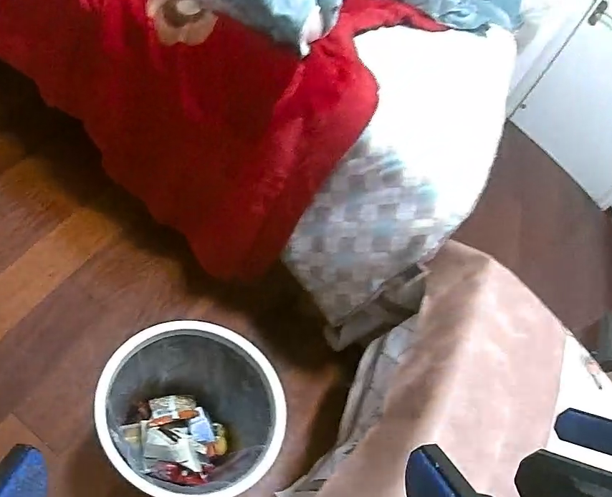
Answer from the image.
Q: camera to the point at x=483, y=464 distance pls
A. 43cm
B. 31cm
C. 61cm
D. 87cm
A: A
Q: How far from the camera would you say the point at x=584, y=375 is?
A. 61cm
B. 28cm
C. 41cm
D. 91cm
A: A
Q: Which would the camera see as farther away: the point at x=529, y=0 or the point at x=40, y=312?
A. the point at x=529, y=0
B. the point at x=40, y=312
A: A
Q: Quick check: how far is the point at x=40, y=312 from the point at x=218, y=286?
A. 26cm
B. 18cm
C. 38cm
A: C
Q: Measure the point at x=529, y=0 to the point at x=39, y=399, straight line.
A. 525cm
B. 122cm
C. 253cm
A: C
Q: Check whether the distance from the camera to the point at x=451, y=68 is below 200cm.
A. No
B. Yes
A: B
